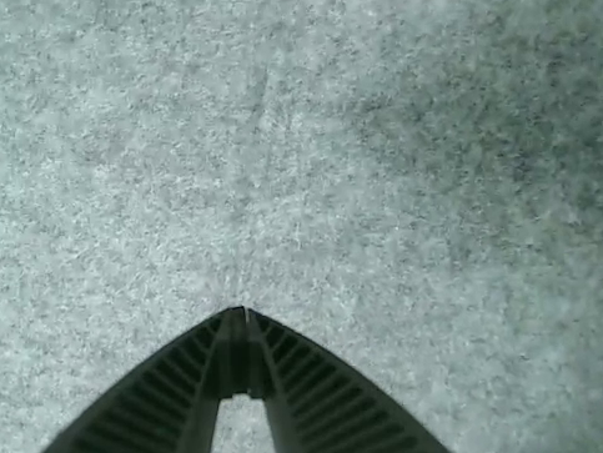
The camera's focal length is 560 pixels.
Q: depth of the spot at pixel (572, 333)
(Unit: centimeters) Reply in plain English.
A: I'd estimate 21.8 cm.
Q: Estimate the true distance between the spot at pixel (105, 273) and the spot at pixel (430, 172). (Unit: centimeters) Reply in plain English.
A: Close to 13.8 cm.
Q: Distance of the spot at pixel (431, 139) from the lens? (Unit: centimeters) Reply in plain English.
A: 21.3 cm or so.
